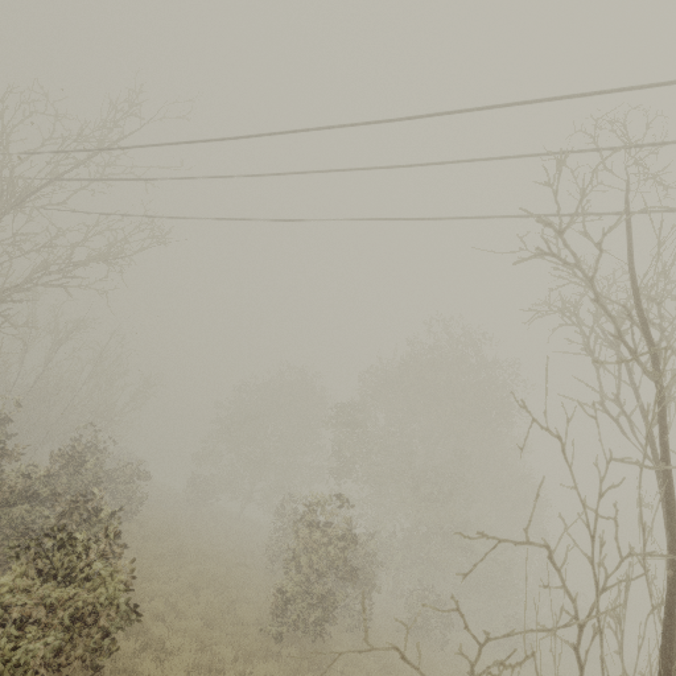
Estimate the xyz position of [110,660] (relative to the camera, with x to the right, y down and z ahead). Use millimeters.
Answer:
(-4198, 5969, 7620)

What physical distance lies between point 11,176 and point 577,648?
1772cm

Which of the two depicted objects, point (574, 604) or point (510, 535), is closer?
point (574, 604)

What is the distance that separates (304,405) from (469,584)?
63.4 feet

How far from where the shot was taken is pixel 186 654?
26.5 ft

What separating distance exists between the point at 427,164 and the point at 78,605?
32.2ft

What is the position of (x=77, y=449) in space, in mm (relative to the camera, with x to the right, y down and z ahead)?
(-8877, 3843, 14148)

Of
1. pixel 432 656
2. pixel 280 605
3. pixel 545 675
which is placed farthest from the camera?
pixel 545 675

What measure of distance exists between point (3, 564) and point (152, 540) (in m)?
9.91

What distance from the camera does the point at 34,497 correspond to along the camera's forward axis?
1063 cm

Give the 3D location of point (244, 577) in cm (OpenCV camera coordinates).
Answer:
(-381, 983, 1702)

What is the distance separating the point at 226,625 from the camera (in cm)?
1076

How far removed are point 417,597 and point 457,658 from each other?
2.55 metres

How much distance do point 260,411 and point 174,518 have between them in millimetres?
13216

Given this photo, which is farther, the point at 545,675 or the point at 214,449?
the point at 214,449

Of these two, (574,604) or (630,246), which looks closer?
(574,604)

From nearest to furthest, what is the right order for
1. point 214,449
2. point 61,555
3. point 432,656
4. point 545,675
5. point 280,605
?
point 61,555 → point 280,605 → point 432,656 → point 545,675 → point 214,449

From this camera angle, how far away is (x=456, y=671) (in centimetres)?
1536

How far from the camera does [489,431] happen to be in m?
28.7

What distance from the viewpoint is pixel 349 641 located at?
14439mm

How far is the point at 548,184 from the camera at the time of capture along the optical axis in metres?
6.48
